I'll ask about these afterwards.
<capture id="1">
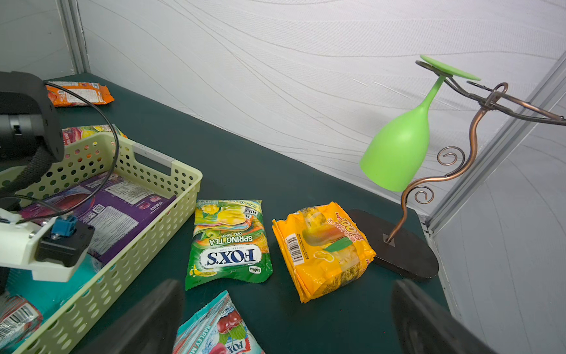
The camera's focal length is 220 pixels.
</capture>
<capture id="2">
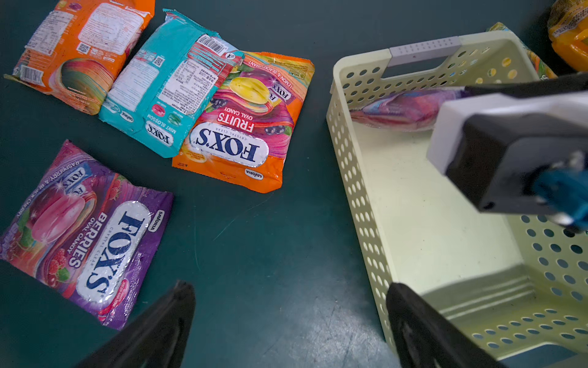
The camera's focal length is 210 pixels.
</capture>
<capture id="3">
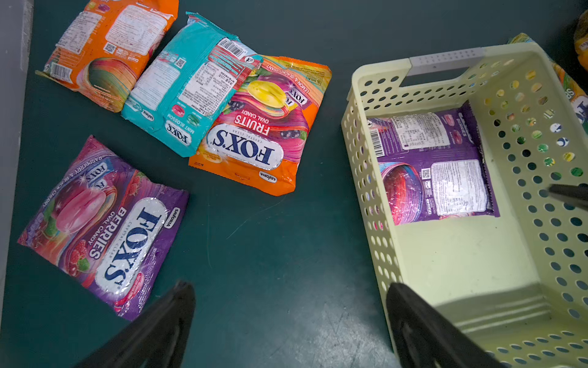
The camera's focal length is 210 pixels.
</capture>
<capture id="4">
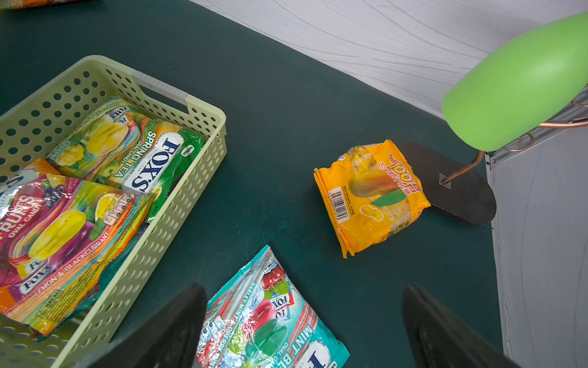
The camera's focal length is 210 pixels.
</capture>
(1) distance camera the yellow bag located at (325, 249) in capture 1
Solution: 38.9 cm
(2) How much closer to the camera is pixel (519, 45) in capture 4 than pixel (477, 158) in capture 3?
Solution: 5.8 cm
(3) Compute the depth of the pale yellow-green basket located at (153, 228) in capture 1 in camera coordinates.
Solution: 31.4 cm
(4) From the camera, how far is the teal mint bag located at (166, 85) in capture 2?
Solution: 24.9 cm
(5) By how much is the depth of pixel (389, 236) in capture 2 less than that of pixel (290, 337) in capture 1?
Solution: 7.7 cm
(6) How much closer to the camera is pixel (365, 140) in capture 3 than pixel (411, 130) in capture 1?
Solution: 10.9 cm
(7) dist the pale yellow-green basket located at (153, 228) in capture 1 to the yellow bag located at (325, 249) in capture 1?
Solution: 27.5 cm
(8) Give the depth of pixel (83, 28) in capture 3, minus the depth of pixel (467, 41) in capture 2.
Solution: 6.4 cm
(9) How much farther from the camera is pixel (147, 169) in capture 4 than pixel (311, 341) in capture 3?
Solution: 5.8 cm
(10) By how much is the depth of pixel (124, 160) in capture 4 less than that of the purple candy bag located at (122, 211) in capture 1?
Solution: 7.8 cm
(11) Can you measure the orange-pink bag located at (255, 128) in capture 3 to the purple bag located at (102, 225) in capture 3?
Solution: 19.1 cm
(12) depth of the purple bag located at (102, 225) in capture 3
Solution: 21.7 cm
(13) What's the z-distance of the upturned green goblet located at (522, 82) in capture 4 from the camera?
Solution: 18.2 cm
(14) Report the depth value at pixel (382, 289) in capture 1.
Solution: 42.9 cm
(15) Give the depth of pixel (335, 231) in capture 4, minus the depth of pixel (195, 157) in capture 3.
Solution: 4.7 cm
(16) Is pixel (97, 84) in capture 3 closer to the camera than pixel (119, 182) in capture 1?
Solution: yep
